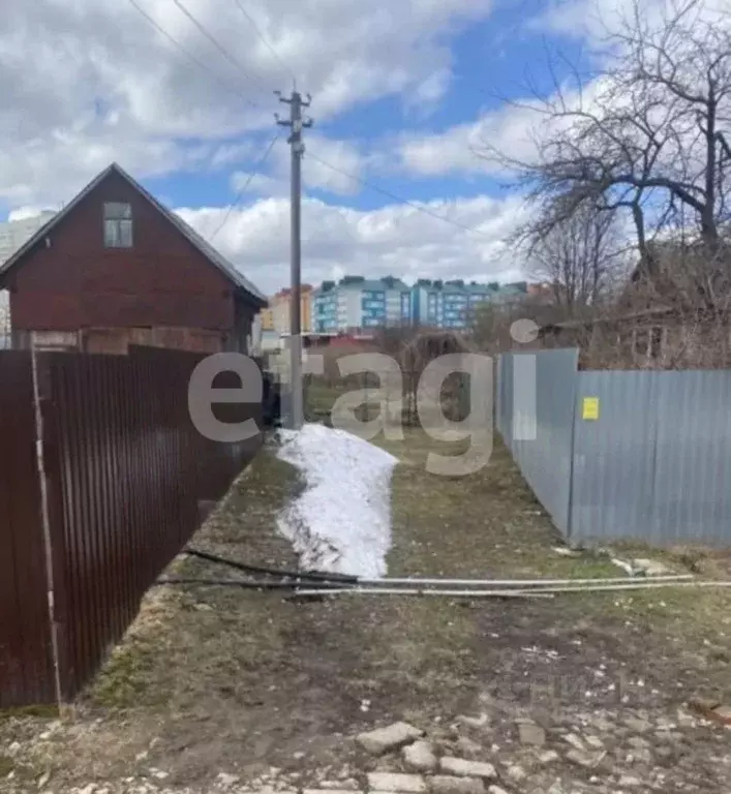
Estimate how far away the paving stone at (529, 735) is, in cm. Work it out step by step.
Endpoints: (518, 734), (545, 734)
Actual span ≈ 12.3 cm
Apparent span = 545 - 518 = 27 px
Focal length ≈ 640 px
Depth = focal length · actual span / apparent span = 640 · 12.3 / 27 = 291.6 cm
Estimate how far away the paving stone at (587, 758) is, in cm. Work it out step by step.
Endpoints: (564, 755), (604, 758)
Actual span ≈ 16.9 cm
Apparent span = √((604 - 564)² + (758 - 755)²) = 40 px
Depth = focal length · actual span / apparent span = 640 · 16.9 / 40 = 270.4 cm
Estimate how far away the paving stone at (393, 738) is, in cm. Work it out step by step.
Endpoints: (361, 746), (419, 729)
Actual span ≈ 26.6 cm
Apparent span = √((419 - 361)² + (746 - 729)²) = 60 px
Depth = focal length · actual span / apparent span = 640 · 26.6 / 60 = 283.7 cm
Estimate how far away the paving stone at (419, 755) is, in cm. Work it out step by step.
Endpoints: (403, 757), (437, 757)
Actual span ≈ 14.3 cm
Apparent span = 437 - 403 = 34 px
Depth = focal length · actual span / apparent span = 640 · 14.3 / 34 = 269.2 cm
